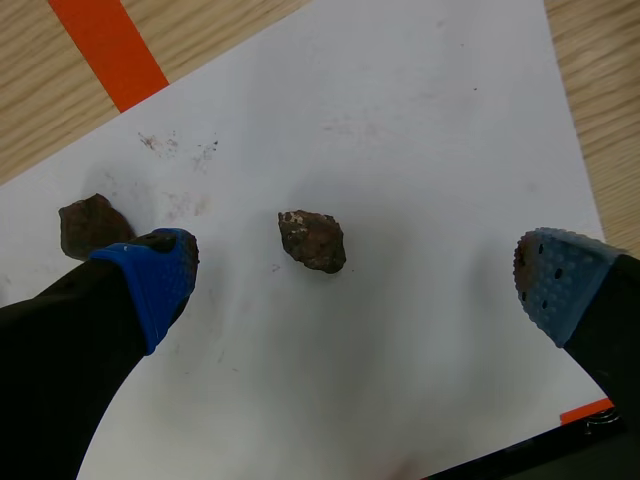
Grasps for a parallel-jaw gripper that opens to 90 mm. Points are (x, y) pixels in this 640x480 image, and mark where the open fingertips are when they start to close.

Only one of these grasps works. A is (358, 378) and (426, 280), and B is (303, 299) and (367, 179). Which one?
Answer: B

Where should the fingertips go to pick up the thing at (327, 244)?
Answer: [[287, 274], [344, 186]]

